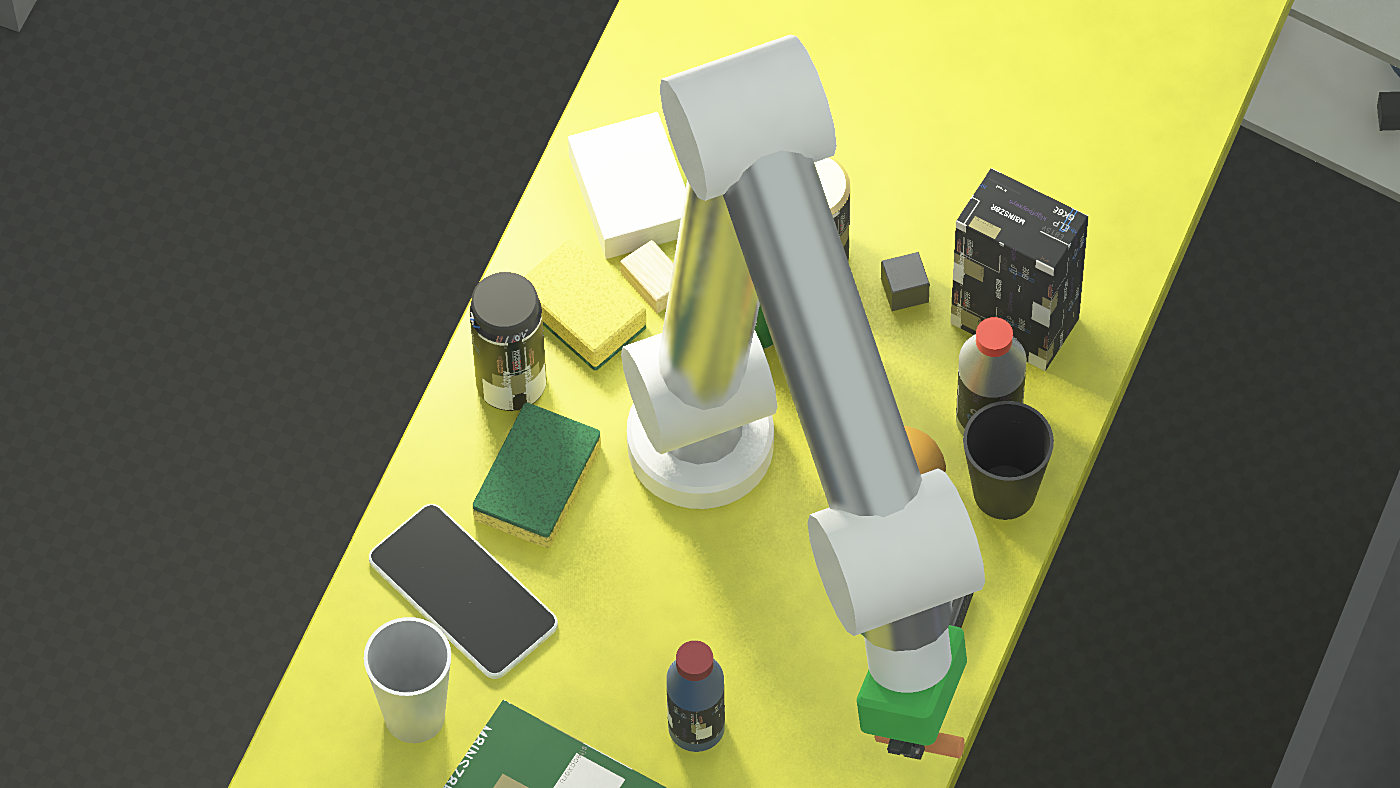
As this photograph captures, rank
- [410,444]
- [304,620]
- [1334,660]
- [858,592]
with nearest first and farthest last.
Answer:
[858,592] < [1334,660] < [410,444] < [304,620]

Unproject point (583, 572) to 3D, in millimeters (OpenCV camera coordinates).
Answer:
(-96, 148, 4855)

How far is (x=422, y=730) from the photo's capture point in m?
4.76

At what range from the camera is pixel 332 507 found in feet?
19.32

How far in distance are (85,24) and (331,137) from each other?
0.30m

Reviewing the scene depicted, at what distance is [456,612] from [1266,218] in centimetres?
148.6

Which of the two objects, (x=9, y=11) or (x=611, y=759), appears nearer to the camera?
(x=611, y=759)

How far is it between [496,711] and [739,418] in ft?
1.02

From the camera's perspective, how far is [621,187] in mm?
4992

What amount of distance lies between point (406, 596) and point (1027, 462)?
0.53m

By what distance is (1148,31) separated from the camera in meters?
5.10

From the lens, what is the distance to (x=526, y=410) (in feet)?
16.07

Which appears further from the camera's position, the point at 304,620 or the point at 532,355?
the point at 304,620

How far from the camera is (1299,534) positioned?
5.86 meters

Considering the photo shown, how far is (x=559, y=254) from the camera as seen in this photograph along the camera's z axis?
496.1 centimetres

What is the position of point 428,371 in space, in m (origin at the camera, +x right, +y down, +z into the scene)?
(-0.276, -0.023, 5.964)

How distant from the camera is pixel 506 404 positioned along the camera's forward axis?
491.2 cm
